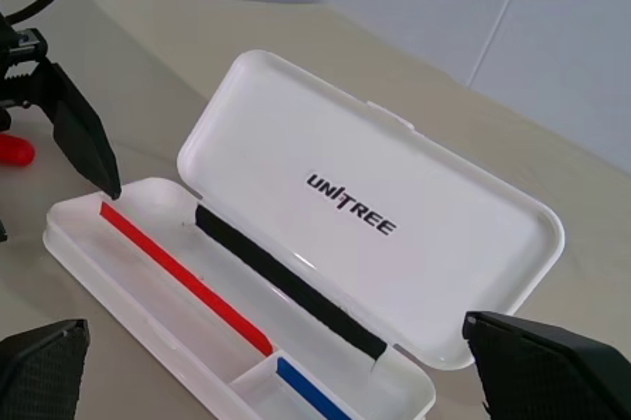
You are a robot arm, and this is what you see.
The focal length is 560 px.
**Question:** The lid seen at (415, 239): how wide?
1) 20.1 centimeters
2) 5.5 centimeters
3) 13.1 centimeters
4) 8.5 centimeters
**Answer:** 4

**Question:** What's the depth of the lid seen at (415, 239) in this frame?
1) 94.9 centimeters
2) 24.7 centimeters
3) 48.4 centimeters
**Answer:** 2

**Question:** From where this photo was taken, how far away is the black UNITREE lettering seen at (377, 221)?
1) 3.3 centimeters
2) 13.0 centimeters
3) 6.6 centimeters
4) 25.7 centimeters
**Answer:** 4

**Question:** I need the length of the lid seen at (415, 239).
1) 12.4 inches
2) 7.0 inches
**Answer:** 2

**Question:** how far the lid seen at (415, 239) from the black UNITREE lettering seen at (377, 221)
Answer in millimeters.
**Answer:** 20 millimeters

